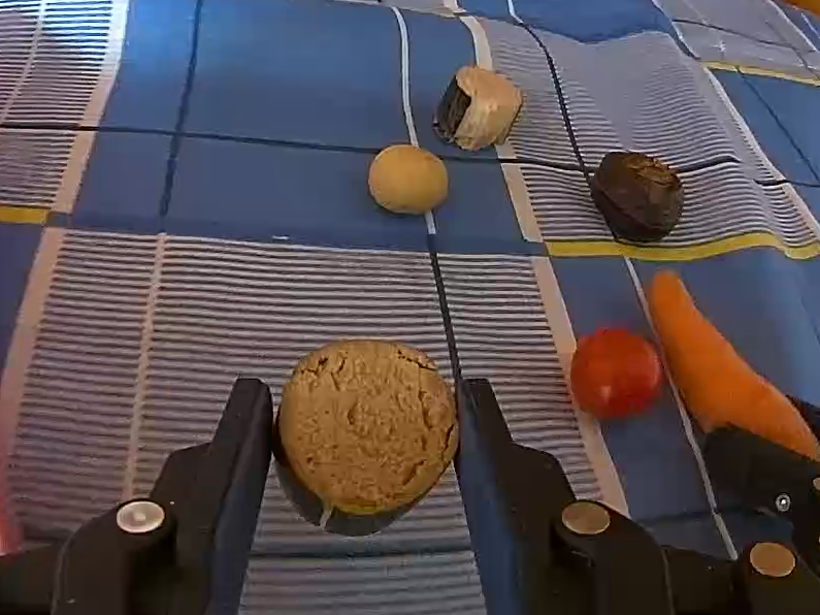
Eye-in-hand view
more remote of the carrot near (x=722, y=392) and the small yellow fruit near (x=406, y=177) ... small yellow fruit
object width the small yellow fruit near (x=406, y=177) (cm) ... 3
